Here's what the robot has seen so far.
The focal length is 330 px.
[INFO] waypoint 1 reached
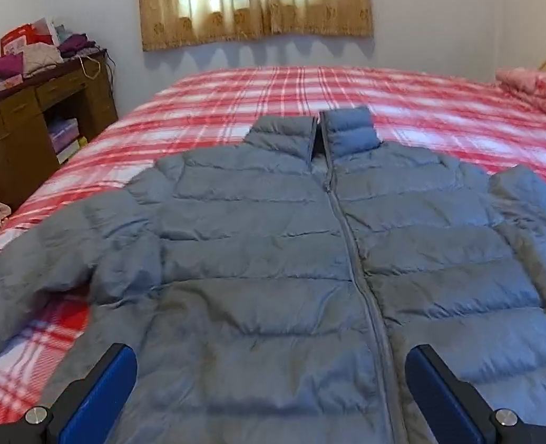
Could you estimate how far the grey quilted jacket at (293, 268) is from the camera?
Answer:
27.3 centimetres
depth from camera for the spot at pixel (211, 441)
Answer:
16.0 centimetres
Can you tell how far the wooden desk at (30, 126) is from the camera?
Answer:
128.9 centimetres
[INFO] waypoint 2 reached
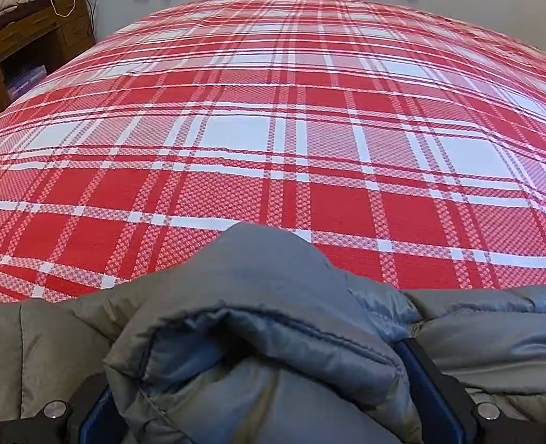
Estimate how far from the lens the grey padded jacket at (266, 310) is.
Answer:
6.9 centimetres
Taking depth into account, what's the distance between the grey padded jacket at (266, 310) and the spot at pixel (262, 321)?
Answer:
0.3 centimetres
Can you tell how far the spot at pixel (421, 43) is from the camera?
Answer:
40.0 centimetres
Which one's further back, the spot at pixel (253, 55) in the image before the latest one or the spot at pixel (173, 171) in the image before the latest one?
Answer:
the spot at pixel (253, 55) in the image before the latest one
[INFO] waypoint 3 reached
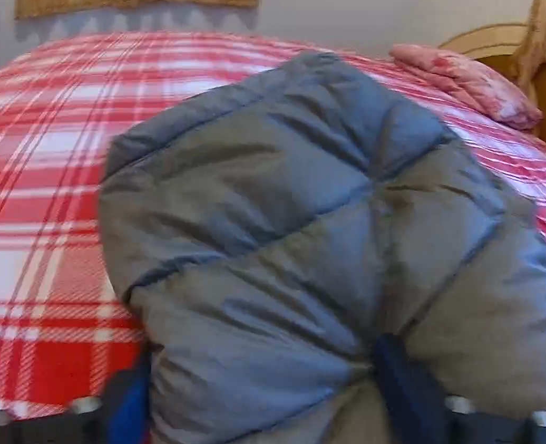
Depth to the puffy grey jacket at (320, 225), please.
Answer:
11.9 centimetres
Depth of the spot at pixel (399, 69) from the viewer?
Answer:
108.5 centimetres
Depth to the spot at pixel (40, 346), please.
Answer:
11.5 centimetres
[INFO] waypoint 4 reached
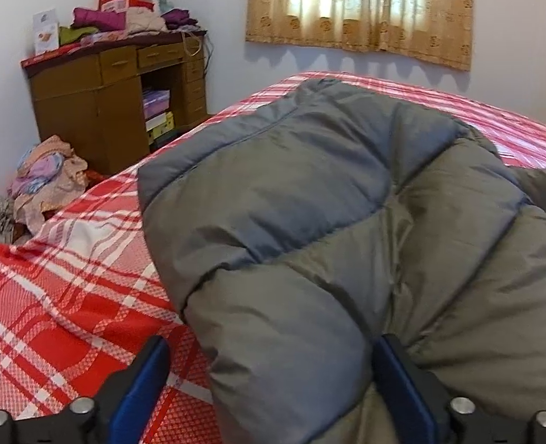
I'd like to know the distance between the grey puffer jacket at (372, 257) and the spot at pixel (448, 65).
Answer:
226.3 centimetres
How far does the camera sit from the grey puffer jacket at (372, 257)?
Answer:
11.3 centimetres
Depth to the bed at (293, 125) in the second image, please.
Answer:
20.6 centimetres
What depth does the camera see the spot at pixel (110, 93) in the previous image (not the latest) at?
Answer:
38.3 centimetres
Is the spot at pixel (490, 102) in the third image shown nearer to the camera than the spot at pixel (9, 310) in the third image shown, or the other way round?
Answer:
the spot at pixel (9, 310) in the third image shown
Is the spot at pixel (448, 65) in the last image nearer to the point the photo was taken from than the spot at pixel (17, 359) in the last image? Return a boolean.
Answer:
false
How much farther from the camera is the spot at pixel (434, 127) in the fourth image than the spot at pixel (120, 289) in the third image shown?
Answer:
3.8 centimetres
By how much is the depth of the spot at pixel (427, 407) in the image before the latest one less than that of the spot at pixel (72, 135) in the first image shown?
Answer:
168.2 centimetres
